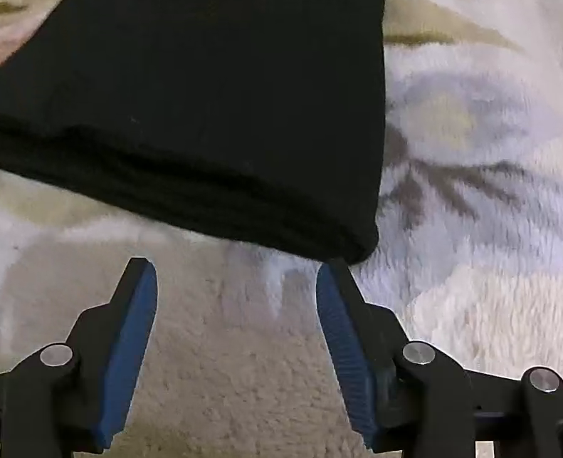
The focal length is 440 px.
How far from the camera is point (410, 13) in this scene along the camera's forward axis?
0.767 ft

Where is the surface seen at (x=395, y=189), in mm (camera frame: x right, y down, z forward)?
(47, -15, 175)

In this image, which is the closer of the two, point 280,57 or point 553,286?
point 553,286

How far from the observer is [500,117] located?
0.633 feet

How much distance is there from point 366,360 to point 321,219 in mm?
65

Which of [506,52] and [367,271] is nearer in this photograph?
[367,271]

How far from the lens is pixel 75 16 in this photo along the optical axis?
0.208m

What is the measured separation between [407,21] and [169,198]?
0.177 m

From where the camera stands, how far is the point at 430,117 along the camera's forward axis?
0.195m

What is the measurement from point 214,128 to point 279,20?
85 mm

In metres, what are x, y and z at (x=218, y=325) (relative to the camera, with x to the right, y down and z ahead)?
(-0.020, 0.032, 0.142)

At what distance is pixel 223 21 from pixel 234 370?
164 mm

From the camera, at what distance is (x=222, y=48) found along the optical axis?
0.187 meters

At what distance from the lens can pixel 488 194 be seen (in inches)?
6.65

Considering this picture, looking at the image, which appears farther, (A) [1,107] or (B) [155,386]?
(A) [1,107]

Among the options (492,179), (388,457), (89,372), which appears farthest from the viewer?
(492,179)

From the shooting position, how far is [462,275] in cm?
14.8

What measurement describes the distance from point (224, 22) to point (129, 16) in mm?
58

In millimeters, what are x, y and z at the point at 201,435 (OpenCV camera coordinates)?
(-23, 64, 123)

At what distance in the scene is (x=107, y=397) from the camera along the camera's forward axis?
70 mm

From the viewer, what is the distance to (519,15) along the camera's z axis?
25.1 cm

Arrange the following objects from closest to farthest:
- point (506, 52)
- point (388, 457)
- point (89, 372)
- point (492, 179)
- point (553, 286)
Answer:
point (89, 372) < point (388, 457) < point (553, 286) < point (492, 179) < point (506, 52)

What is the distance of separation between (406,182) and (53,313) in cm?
14.7
